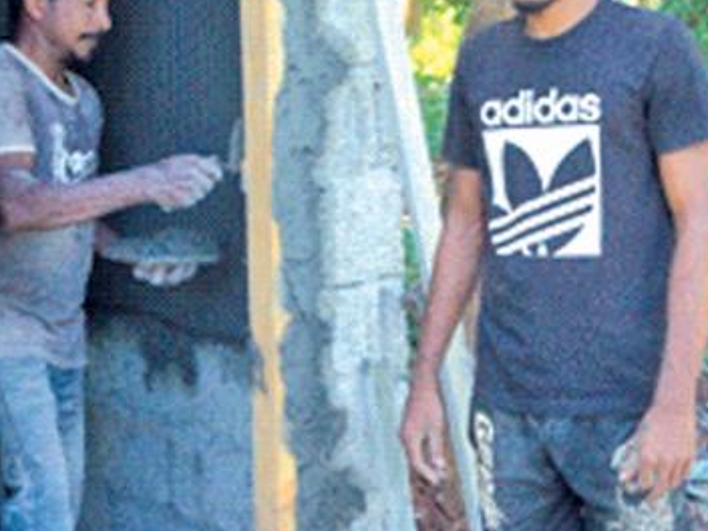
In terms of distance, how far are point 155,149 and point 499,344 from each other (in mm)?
1805

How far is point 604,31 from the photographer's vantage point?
10.5 ft

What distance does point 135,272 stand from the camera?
14.8ft

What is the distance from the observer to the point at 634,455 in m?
3.22

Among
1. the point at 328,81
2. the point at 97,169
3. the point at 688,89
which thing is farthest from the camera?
the point at 97,169

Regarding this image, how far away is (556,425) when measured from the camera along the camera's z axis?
3.32 meters

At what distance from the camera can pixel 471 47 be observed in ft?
11.1

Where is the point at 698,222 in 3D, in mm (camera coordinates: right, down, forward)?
(636, -80, 3167)

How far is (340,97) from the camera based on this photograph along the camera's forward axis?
407 cm

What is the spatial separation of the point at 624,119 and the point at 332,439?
1.32 m

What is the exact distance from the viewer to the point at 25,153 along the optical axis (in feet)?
13.1

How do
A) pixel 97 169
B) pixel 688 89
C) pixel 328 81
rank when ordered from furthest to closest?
pixel 97 169, pixel 328 81, pixel 688 89

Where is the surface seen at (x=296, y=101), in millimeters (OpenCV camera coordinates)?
(-134, -384, 3993)

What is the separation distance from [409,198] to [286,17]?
0.51 m

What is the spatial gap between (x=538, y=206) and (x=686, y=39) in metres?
0.42

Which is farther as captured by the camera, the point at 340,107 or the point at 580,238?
the point at 340,107

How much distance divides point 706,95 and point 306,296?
124 cm

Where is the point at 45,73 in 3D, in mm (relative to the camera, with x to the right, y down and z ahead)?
(-786, -489, 4322)

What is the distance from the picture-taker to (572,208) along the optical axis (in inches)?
128

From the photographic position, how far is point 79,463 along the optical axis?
4.50 m

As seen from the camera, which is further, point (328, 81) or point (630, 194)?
point (328, 81)

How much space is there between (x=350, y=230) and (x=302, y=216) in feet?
0.47

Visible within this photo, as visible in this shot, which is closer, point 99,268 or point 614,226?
point 614,226
